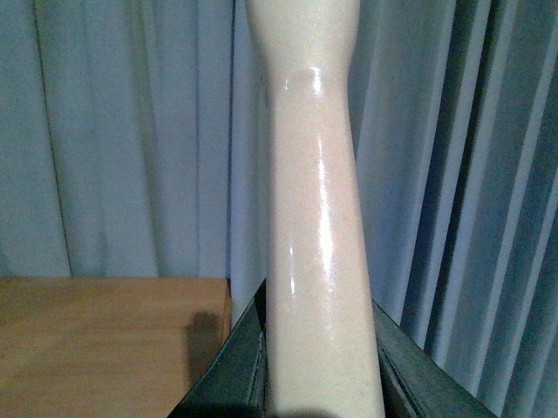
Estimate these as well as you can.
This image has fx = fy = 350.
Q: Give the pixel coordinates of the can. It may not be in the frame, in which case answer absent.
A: absent
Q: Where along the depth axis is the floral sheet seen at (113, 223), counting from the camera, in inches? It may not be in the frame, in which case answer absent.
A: absent
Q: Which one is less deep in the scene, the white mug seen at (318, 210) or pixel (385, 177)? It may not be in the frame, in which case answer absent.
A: absent
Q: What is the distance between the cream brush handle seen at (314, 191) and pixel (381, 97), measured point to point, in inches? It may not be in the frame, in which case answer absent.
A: 27.2
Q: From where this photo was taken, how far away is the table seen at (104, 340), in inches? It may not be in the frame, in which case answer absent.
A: 22.1
